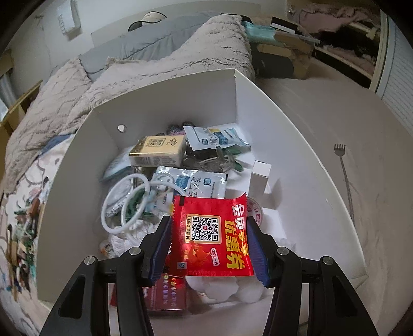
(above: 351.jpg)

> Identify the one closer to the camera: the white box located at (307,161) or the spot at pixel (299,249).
white box located at (307,161)
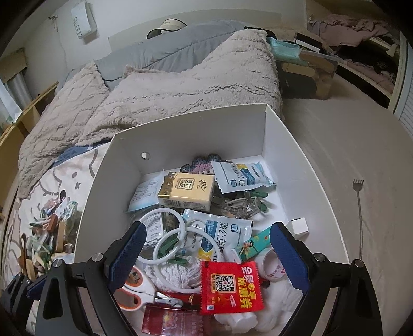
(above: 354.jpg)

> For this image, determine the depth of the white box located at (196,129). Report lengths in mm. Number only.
259
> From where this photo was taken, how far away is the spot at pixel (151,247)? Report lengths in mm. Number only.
186
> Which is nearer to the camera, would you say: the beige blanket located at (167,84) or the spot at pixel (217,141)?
spot at pixel (217,141)
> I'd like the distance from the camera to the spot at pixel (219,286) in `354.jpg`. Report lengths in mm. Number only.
133
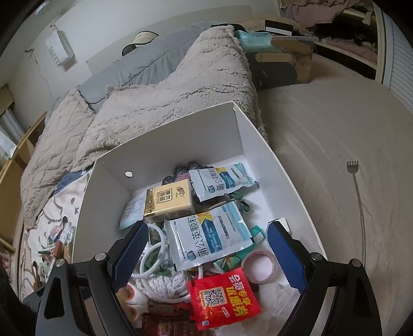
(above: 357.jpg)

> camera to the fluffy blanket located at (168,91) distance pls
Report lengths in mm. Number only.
356
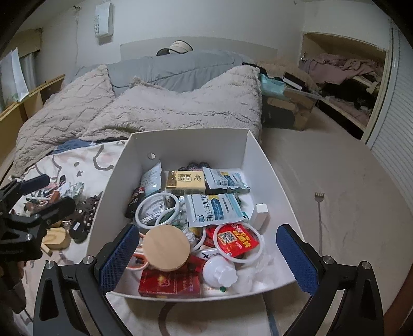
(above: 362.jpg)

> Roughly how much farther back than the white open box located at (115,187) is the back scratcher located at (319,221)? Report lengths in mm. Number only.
69
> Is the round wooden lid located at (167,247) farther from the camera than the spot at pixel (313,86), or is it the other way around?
spot at pixel (313,86)
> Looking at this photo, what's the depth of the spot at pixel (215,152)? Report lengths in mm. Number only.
378
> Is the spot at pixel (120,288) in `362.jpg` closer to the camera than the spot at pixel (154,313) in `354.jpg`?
No
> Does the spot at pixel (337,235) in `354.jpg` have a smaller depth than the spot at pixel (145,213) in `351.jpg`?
Yes
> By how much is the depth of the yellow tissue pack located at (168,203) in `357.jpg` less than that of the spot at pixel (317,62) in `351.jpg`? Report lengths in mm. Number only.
446
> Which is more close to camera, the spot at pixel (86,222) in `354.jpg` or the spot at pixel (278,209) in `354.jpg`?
spot at pixel (86,222) in `354.jpg`
